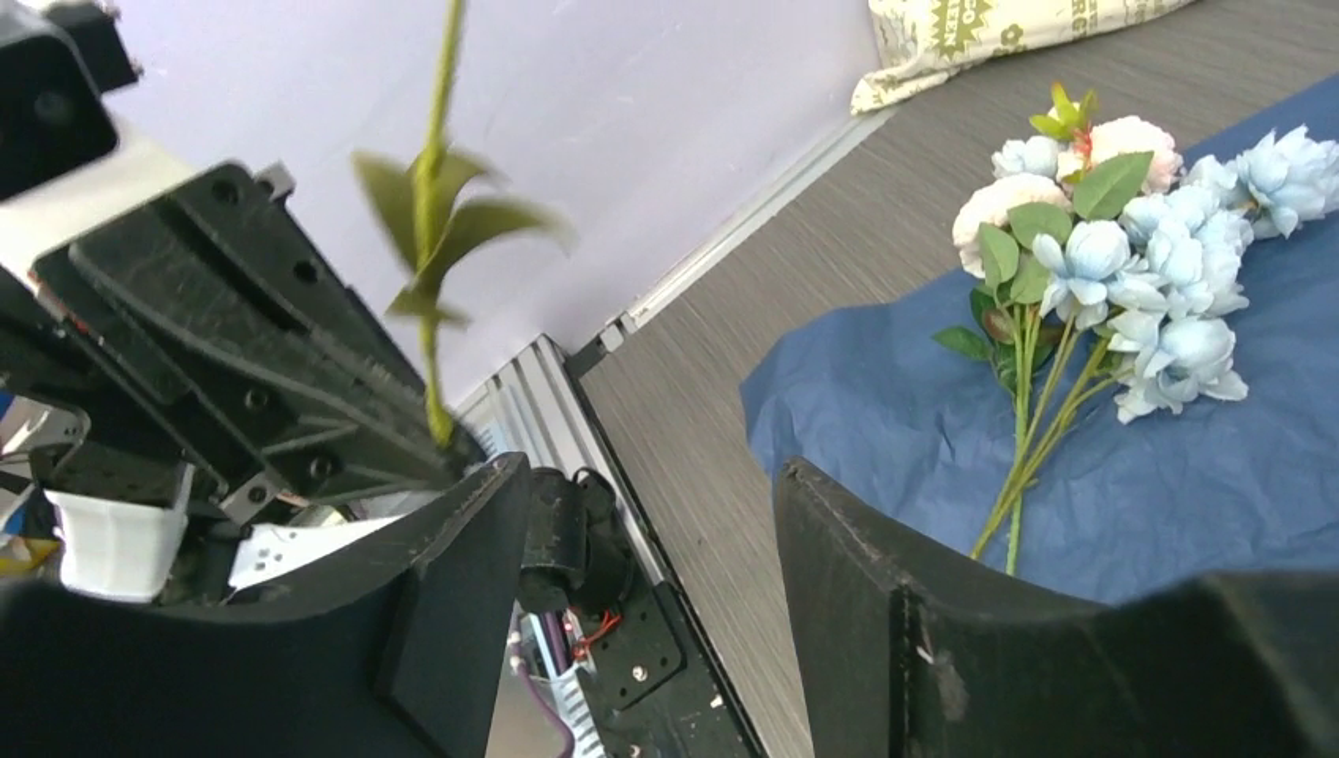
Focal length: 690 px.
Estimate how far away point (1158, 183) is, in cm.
43.9
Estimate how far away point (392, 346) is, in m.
0.20
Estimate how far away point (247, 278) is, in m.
0.20
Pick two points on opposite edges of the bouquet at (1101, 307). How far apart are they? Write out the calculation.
True size: about 28.5 cm
Edges: (988, 542), (1177, 151)
Size in pixels = sqrt((1177 - 988)^2 + (542 - 151)^2) = 434 px
